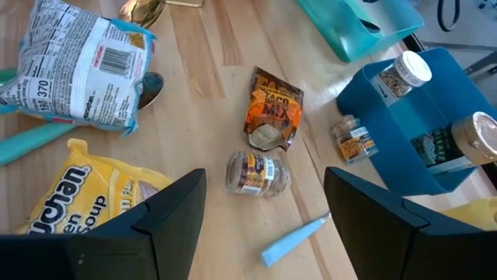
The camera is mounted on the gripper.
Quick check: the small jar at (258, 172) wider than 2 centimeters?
yes
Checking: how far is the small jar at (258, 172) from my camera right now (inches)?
It's about 9.5 inches away.
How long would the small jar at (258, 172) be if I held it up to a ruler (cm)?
Roughly 6.5 centimeters at its longest.
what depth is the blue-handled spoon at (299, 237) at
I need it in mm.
The camera is 262 millimeters from the blue-handled spoon at (299, 237).
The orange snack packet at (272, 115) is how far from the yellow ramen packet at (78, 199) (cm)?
I'd say 20.0 centimeters.
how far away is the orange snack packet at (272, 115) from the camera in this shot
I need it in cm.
Roughly 29.2 centimeters.
